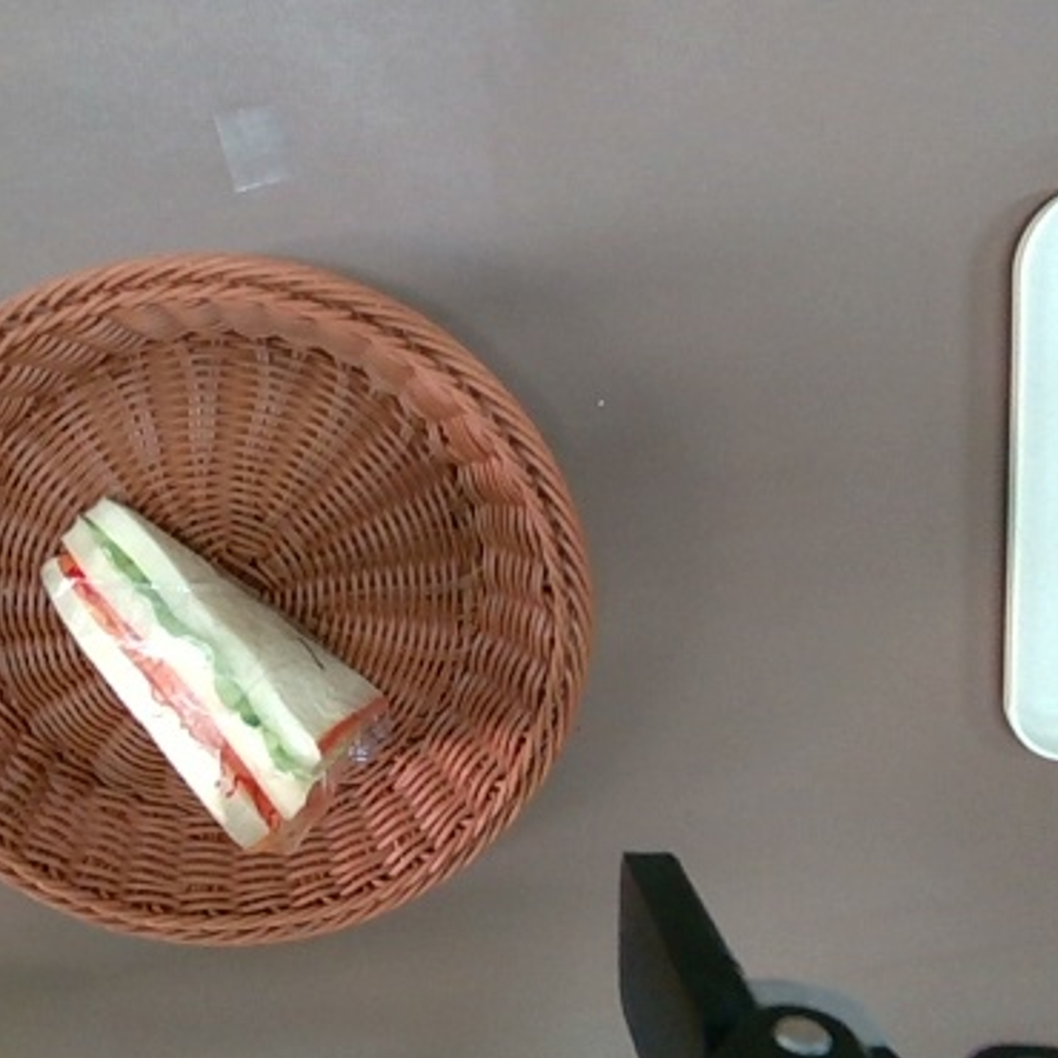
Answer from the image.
False or true: the sandwich is not smaller than the basket at (275, 410) in real life?
=> false
Would it be wrong to call the sandwich the smaller one compared with the basket at (275, 410)?
=> no
For the sandwich to be deleted by the crop, which half of the frame should be trimmed off, right or left?
=> left
